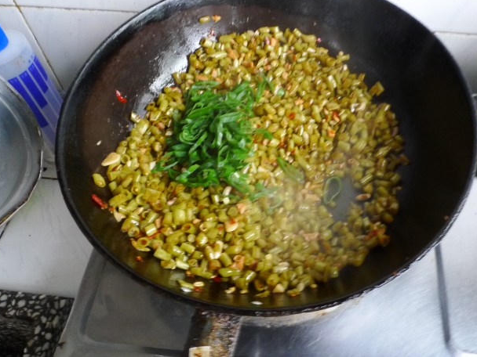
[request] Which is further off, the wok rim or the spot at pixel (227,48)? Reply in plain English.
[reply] I think the spot at pixel (227,48).
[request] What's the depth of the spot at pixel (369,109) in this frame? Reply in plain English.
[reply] About 554 mm.
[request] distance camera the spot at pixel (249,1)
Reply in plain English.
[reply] Its depth is about 549 mm.
